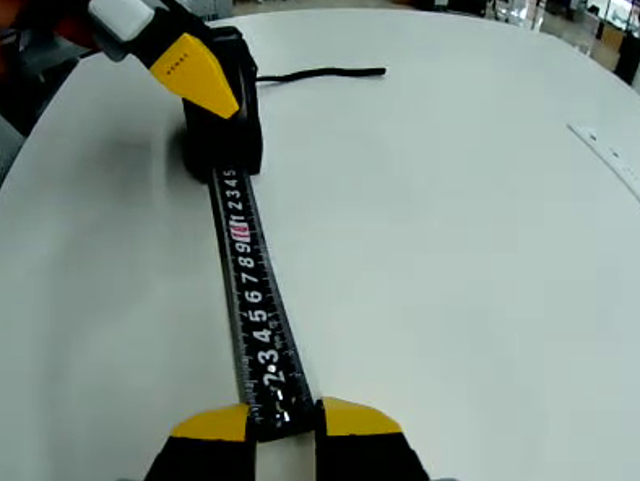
I'd like to know which is nearer the camera: the point at (530, 21) or the blade @ (250, 278).
A. the point at (530, 21) B. the blade @ (250, 278)

B

I'd like to know which is nearer the camera: the point at (137, 329) or the point at (544, 247).
A. the point at (137, 329) B. the point at (544, 247)

A

I'd like to know which is nearer the camera: the point at (402, 259) or the point at (470, 371).
A. the point at (402, 259) B. the point at (470, 371)

B

how far away is the point at (494, 364) from the camera in this shot
A. 59.5 cm B. 22.2 cm C. 13.6 cm D. 36.4 cm

C

